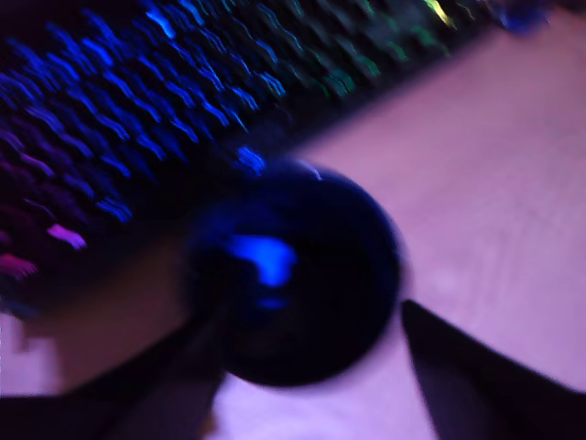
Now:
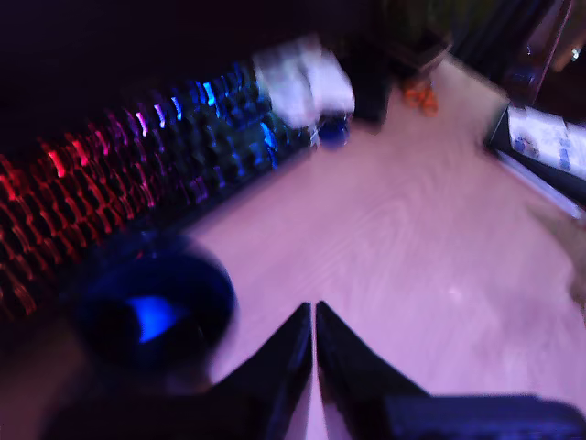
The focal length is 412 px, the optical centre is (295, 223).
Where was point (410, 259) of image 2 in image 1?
out of view
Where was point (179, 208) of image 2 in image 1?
[315, 105]
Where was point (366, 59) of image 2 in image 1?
out of view
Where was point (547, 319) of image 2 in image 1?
out of view
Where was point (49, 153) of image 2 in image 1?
[153, 9]
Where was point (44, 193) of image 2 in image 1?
[145, 67]
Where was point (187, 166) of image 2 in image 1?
[329, 43]
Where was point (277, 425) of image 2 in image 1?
on the gripper
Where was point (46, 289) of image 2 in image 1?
[147, 200]
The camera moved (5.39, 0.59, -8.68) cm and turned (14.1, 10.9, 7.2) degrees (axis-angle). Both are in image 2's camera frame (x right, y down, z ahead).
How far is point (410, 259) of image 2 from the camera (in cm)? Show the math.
Same point in image 1: out of view, so can't triangulate
Depth ~ 41.0 cm
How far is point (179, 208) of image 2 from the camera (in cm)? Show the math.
Same point in image 1: (315, 105)
Lens distortion: small
Corrected for the turn = (315, 105) rotated by (-14.1, -10.9, -7.2) degrees = (228, 212)
Parallax in x = 228 - 179 = 49 px
Pixels from centre = 228 - 295 = -67 px
Depth = (focal length * move right - pixels from centre * move ahead) / parallax = (412 * 5.39 - (-67) * (-8.68)) / 49 = (2220.68 - 581.56) / 49 = 1639.12 / 49 = 33.5 cm
